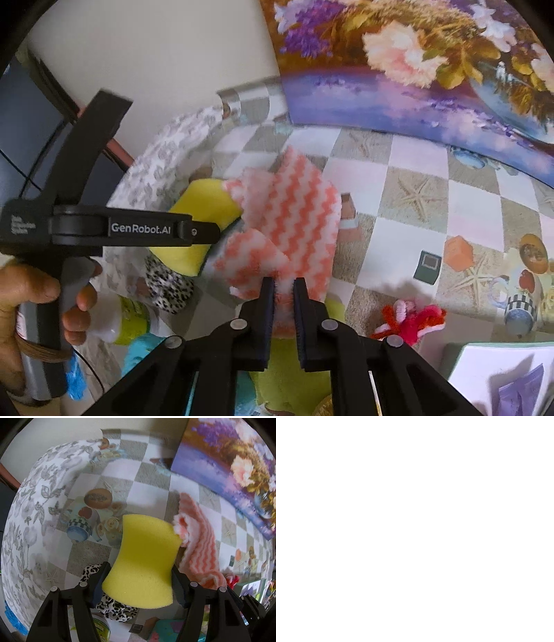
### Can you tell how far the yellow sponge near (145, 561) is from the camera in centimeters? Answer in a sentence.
Its depth is about 9.7 cm.

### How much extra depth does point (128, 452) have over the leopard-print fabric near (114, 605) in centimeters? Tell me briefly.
8.2 cm behind.

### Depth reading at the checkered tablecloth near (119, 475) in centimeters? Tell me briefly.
17.6 cm from the camera.

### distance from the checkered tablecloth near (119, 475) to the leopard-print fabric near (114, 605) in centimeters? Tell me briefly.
Around 21.2 cm, point to point.

